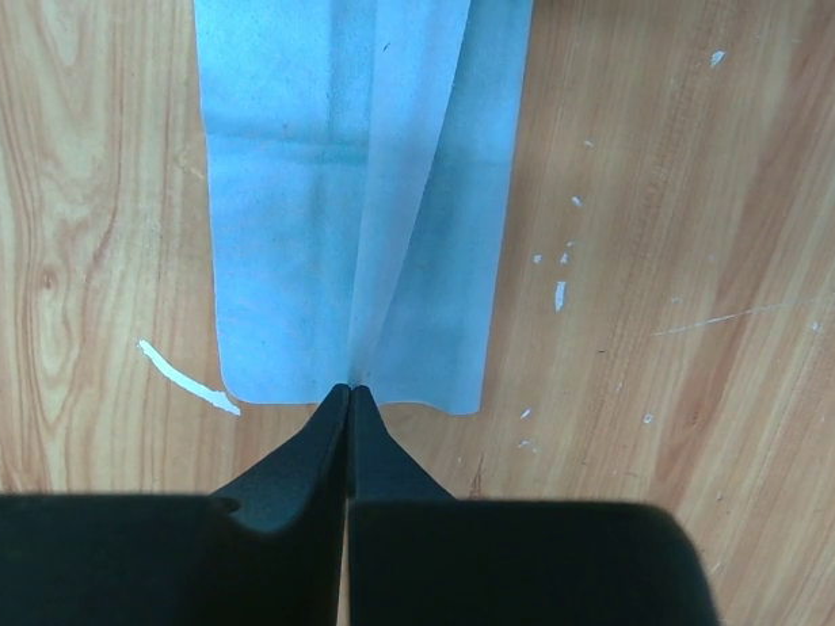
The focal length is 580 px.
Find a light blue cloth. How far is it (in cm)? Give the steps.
Pixel: (361, 91)
Opposite edges: (210, 206), (506, 206)
Size in pixels = 506 - 210 = 296 px
Physical size: about 7.5 cm
Distance = focal length * physical size / size in pixels = 580 * 7.5 / 296 = 14.7 cm
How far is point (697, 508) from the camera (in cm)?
19.9
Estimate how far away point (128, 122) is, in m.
0.137
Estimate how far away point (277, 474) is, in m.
0.088
